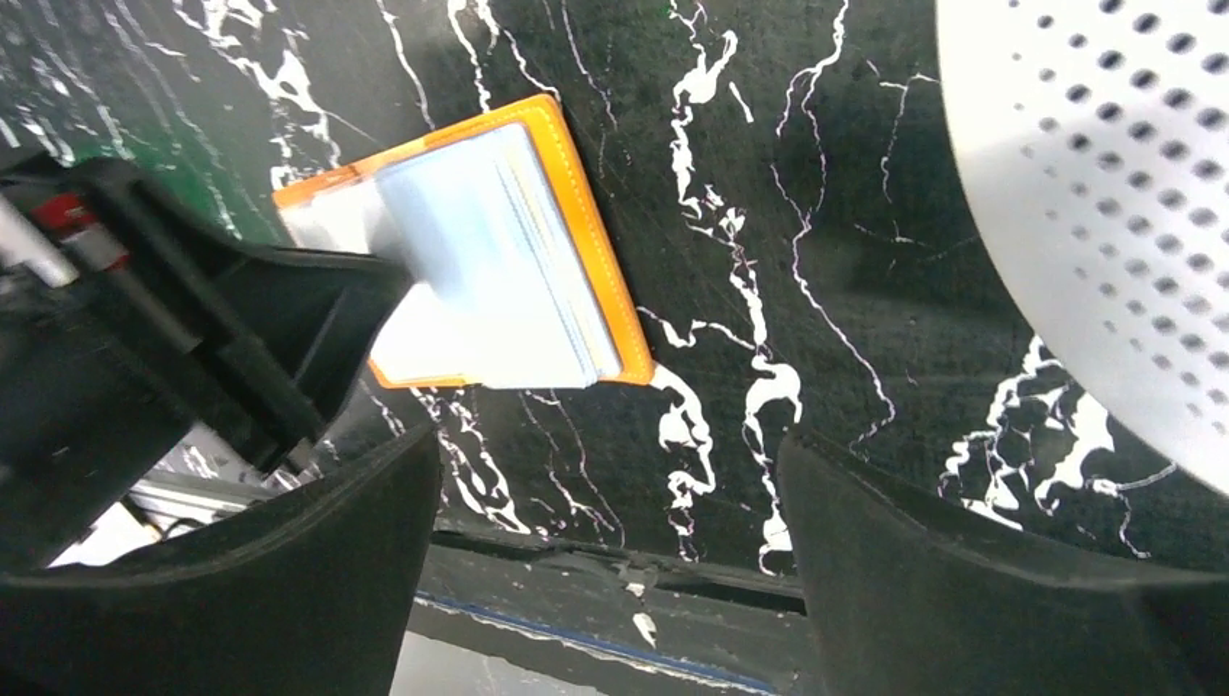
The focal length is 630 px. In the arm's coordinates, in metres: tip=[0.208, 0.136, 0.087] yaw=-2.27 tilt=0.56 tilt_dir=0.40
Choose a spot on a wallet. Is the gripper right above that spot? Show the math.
Wallet: pixel (467, 203)
Where the gripper would land: (719, 294)
Gap right in the image ≈ -0.085 m
Gap up in the image ≈ 0.020 m
Image right, in the arm's axes = (cos(yaw), sin(yaw)) = (cos(-2.27), sin(-2.27)) = (-0.644, -0.765)
Image up, in the arm's axes = (-sin(yaw), cos(yaw)) = (0.765, -0.644)
Move = gap right × image right + gap up × image up = -0.085 × (-0.644, -0.765) + 0.020 × (0.765, -0.644) = (0.070, 0.052) m
New position = tip + move = (0.208, 0.136) + (0.070, 0.052) = (0.278, 0.188) m
Length of the move = √(0.070² + 0.052²) = 0.087 m
Lined up (within 0.02 m)? 0.087 ≥ 0.02, so no
